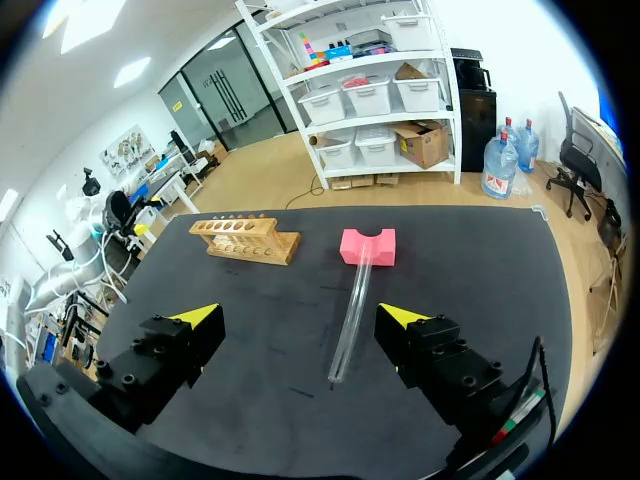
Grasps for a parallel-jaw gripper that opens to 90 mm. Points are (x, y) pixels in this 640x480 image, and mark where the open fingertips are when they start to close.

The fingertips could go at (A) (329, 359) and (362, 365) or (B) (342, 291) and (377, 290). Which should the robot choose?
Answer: B

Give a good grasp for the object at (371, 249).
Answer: [[353, 273], [374, 283]]

